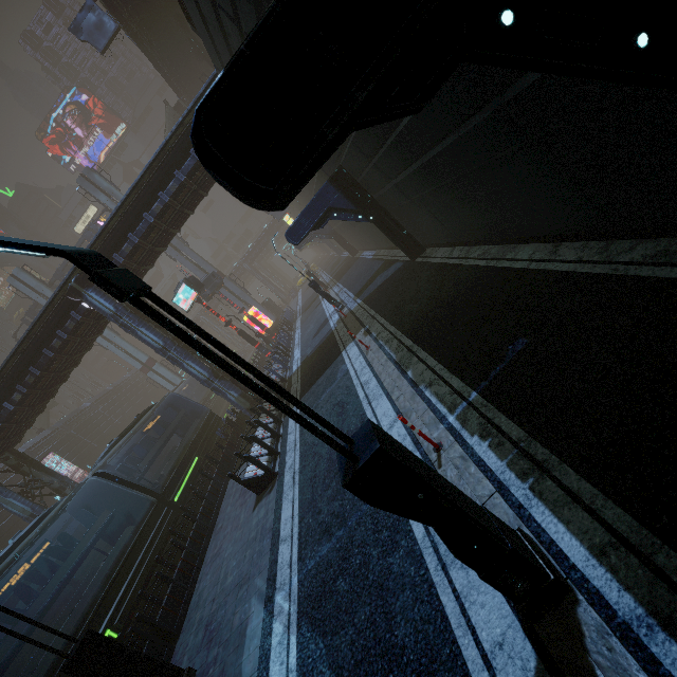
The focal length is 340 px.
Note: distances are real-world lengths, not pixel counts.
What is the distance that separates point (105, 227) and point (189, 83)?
2722 centimetres

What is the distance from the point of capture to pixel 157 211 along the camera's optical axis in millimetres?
17375

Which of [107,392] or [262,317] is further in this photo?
[107,392]

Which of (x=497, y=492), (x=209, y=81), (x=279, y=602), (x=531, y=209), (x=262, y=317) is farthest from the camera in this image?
(x=262, y=317)

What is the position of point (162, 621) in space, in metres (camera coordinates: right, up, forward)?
(-4.76, -7.65, 9.16)

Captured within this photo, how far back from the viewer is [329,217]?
1397cm

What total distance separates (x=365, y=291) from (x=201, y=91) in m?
12.2

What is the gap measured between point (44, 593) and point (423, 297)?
13.8 metres

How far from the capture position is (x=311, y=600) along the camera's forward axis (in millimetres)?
5973

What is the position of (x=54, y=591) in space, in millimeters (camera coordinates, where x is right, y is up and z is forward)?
(-8253, -7362, 9836)

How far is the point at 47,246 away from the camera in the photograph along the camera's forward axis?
2145 mm

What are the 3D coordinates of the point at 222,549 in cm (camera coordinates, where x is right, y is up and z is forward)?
(-367, -668, 1072)

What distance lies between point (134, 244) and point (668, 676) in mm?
21391

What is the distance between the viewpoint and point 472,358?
22.5 ft

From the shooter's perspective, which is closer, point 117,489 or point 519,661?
point 519,661

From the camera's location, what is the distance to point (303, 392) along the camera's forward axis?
15.2 meters

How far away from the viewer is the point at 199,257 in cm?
4003

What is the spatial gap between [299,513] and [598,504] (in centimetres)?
655

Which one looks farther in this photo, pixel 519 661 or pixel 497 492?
pixel 497 492

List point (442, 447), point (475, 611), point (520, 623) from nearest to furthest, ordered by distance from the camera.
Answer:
point (520, 623) → point (475, 611) → point (442, 447)

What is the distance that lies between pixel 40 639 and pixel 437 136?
23142mm

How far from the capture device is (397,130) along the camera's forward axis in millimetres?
8086

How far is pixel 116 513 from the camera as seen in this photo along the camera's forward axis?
13586 mm
